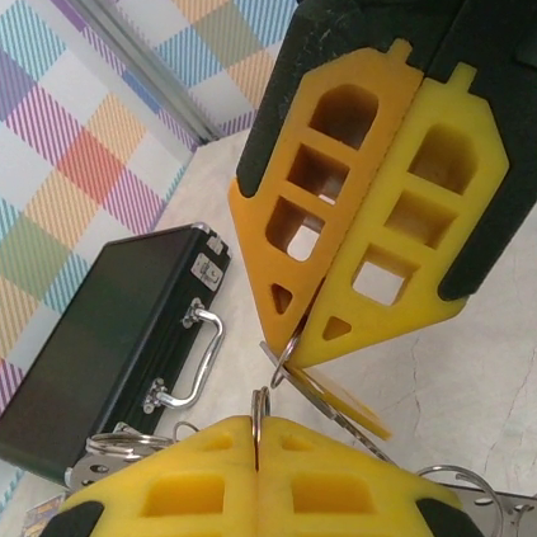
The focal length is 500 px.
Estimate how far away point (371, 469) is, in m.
0.071
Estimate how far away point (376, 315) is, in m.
0.095
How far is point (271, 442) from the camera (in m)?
0.080
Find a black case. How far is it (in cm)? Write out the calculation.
Position in the image: (121, 337)
Opposite edges: (44, 476), (198, 224)
Size in pixels = sqrt((198 - 44)^2 + (476 - 224)^2) = 295 px
Physical size ≈ 29.4 cm
Distance = focal length * physical size / size in pixels = 500 * 29.4 / 295 = 49.8 cm
